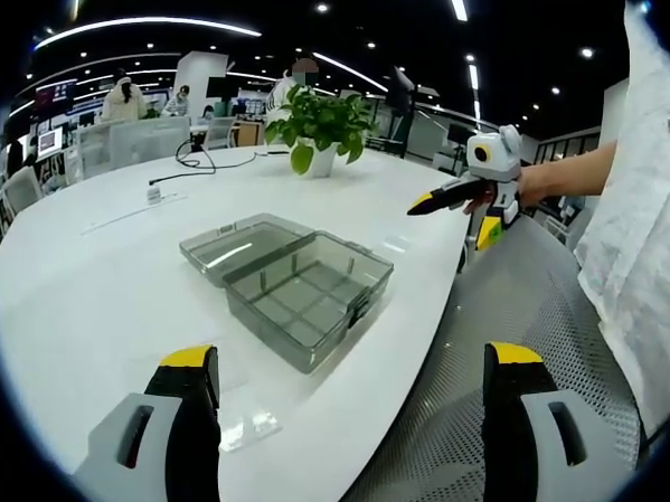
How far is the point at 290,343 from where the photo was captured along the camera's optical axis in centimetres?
17.3

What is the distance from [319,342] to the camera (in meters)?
0.17

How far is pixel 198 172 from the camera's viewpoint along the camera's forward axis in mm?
664

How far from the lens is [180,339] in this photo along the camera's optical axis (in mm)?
187

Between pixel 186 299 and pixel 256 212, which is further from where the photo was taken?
pixel 256 212

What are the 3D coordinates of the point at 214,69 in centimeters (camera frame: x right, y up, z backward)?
(-276.7, 396.0, -354.5)

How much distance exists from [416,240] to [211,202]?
1.486 ft

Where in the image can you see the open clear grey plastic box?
(301,283)

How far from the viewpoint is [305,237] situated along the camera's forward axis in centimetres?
30.8

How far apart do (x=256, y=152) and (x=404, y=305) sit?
42.28 inches

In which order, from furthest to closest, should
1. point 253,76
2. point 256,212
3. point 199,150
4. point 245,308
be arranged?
point 253,76 > point 199,150 > point 256,212 > point 245,308

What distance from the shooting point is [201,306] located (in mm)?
230

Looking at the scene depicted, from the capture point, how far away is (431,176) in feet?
4.38

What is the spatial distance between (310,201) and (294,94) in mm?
421

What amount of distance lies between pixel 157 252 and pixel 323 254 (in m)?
0.26

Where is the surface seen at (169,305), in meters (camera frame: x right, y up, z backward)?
(-0.191, -0.063, -0.217)

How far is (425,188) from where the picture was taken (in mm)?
945

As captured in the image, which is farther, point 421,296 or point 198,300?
point 421,296

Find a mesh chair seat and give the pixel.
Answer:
[478, 348]
